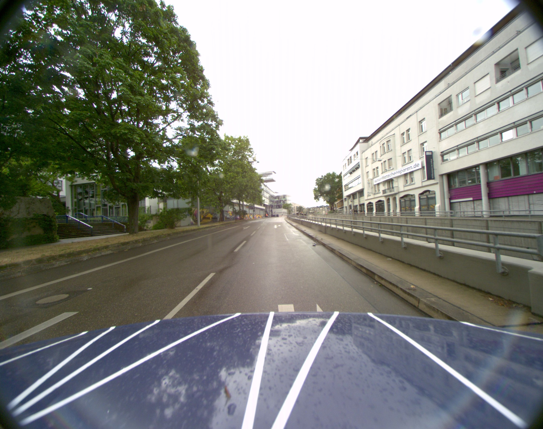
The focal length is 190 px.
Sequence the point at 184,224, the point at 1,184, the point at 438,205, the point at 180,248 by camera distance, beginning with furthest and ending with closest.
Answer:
the point at 184,224, the point at 438,205, the point at 180,248, the point at 1,184

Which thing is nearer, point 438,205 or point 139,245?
point 139,245

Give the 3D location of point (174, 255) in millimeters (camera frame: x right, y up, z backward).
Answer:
(-4320, -1728, -8401)

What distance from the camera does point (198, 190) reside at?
18732mm

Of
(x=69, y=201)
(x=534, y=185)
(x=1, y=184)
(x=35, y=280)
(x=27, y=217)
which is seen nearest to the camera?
(x=35, y=280)

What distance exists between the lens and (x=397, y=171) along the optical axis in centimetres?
3316

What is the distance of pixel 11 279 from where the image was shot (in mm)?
5468

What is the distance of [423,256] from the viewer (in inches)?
160

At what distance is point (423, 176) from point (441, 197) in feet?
14.6

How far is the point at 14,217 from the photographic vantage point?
42.2 feet

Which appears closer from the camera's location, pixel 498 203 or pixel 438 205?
pixel 498 203

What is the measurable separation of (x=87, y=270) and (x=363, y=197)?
171 feet

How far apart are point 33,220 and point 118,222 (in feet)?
30.0

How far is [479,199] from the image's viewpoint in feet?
71.1

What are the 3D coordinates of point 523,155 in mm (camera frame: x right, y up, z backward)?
(23706, 5791, -17997)

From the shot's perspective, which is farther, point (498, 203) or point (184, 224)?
point (184, 224)

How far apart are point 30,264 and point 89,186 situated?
126ft

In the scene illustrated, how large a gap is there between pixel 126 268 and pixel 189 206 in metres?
29.2

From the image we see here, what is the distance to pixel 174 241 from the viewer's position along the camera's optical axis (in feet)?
42.7

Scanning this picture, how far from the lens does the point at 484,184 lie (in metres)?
20.6

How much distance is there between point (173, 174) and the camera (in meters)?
21.1

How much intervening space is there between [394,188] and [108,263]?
131 feet

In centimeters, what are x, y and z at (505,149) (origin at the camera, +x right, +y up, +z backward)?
(2241, 647, -1837)
